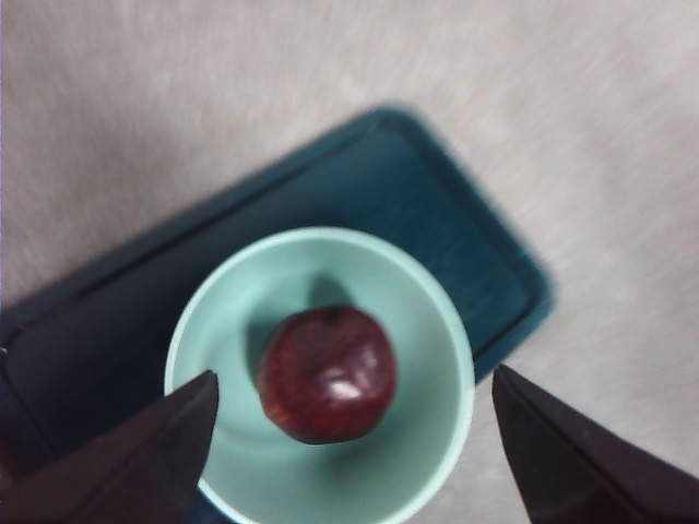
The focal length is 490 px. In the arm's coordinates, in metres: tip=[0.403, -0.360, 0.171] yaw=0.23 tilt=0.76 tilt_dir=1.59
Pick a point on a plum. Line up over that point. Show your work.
Plum: at (326, 374)
Spot straight below the gripper: (318, 415)
Gap right in the image ≈ 0.003 m
Gap up in the image ≈ 0.016 m
Image right, in the arm's axes = (cos(yaw), sin(yaw)) = (cos(0.23), sin(0.23)) = (0.974, 0.228)
Image up, in the arm's axes = (-sin(yaw), cos(yaw)) = (-0.228, 0.974)
Move = gap right · image right + gap up · image up = 0.003 · (0.974, 0.228) + 0.016 · (-0.228, 0.974) = (-0.001, 0.016) m
Goal = tip + move = (0.403, -0.360) + (-0.001, 0.016) = (0.402, -0.344) m
Distance to move = √((-0.001)² + 0.016²) = 0.016 m
Lined up to begin with (within 0.02 m)? 0.016 < 0.02, so yes
